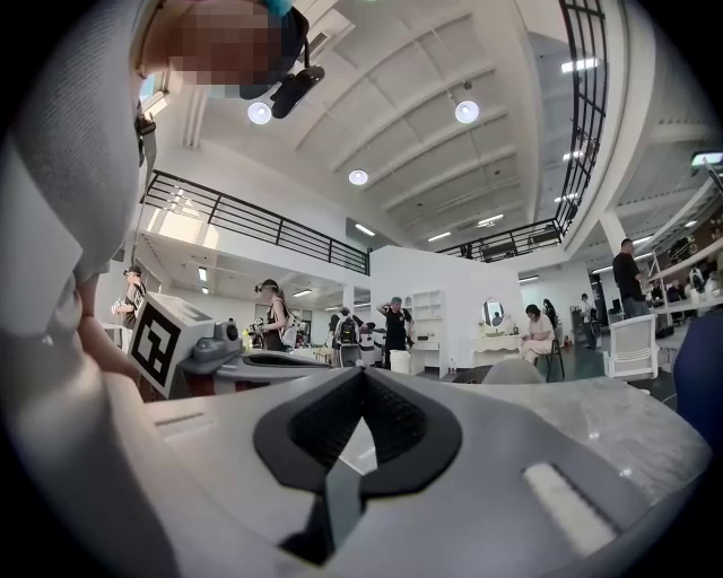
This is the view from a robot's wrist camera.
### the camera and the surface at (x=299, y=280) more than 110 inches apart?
Yes.

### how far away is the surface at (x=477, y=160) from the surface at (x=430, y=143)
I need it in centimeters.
180.5 centimeters.

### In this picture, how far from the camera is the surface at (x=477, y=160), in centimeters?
434.7 centimeters.

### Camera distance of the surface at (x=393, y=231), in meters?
7.395 meters.

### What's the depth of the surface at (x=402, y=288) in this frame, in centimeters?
449.7 centimeters.

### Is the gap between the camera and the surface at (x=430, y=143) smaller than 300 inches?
Yes.

